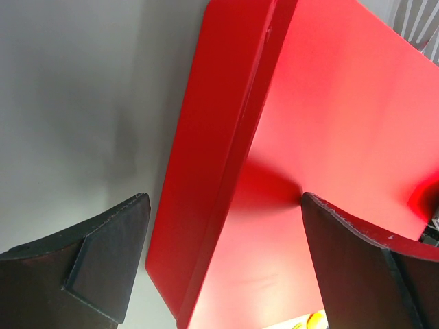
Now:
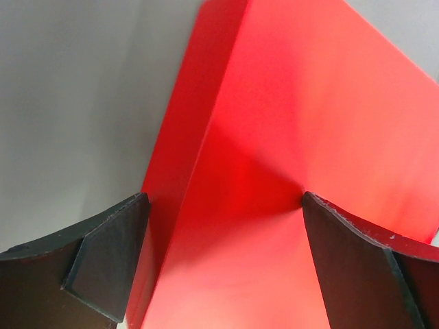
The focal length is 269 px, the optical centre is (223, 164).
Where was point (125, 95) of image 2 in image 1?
[39, 132]
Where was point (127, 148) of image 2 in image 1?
[63, 186]
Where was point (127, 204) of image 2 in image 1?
on the gripper
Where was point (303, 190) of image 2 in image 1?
moved
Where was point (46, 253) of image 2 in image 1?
on the gripper
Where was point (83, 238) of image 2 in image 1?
on the gripper
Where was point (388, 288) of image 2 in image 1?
on the gripper
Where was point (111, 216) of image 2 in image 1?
on the gripper
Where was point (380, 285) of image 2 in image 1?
on the gripper
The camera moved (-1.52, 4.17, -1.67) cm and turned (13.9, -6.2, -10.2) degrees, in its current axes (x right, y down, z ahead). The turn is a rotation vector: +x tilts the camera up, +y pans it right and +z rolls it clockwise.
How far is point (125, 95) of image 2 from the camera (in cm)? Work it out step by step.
Match in image 1: (39, 132)
Lens distortion: small
With the camera's turn undone = (39, 132) rotated by (-13.9, 6.2, 10.2) degrees = (83, 170)
Disparity in y = 170 - 95 = 75 px
Pixels from centre = 170 - 164 = 6 px
Depth = (focal length × move down - pixels from centre × move ahead) / disparity = (269 × 4.17 - 6 × (-1.67)) / 75 = (1121.73 - (-10.02)) / 75 = 1131.75 / 75 = 15.1 cm
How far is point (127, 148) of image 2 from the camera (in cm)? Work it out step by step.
Match in image 1: (63, 186)
Lens distortion: small
With the camera's turn undone = (63, 186) rotated by (-13.9, 6.2, 10.2) degrees = (88, 224)
Disparity in y = 224 - 148 = 76 px
Pixels from centre = 224 - 164 = 60 px
Depth = (focal length × move down - pixels from centre × move ahead) / disparity = (269 × 4.17 - 60 × (-1.67)) / 76 = (1121.73 - (-100.2)) / 76 = 1221.93 / 76 = 16.1 cm
